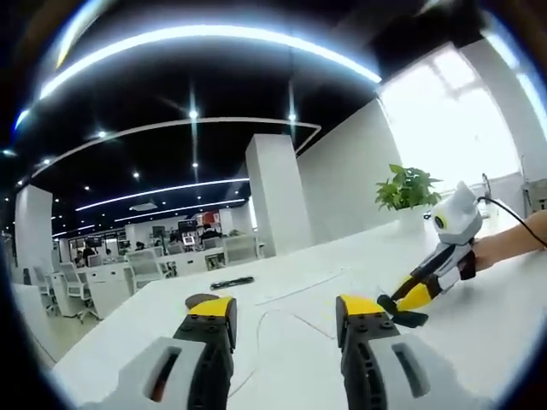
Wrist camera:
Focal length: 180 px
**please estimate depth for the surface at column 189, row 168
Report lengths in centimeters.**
The depth is 349.0 cm.

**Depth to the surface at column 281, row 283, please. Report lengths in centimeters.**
I'd say 46.6 cm.

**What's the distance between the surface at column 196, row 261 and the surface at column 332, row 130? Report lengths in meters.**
I'd say 2.802 m.

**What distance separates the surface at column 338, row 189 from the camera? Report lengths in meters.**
Its depth is about 2.798 m.

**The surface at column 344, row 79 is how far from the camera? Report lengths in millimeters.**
Around 1739 mm.

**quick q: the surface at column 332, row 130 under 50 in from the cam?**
no

